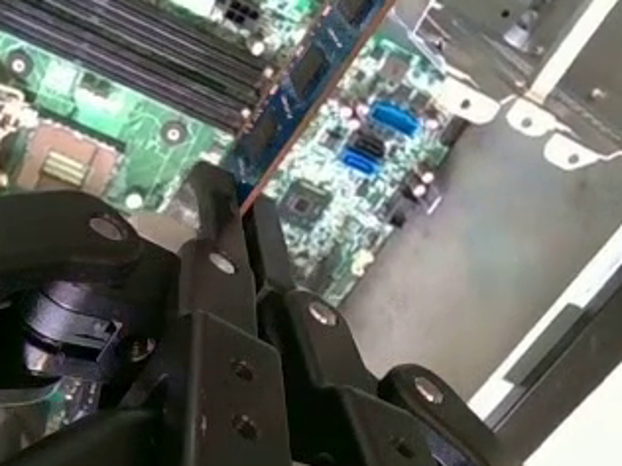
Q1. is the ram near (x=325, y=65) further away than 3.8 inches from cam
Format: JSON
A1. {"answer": true}

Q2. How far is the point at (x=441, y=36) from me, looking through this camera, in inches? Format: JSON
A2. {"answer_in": 10.0}

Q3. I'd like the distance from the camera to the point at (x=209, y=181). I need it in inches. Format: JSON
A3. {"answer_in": 6.1}

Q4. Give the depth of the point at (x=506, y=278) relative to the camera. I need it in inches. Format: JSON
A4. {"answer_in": 12.1}

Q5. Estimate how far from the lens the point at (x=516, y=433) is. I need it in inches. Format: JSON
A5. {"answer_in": 10.1}

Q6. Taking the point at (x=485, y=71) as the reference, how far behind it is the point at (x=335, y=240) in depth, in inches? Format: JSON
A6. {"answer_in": 6.4}

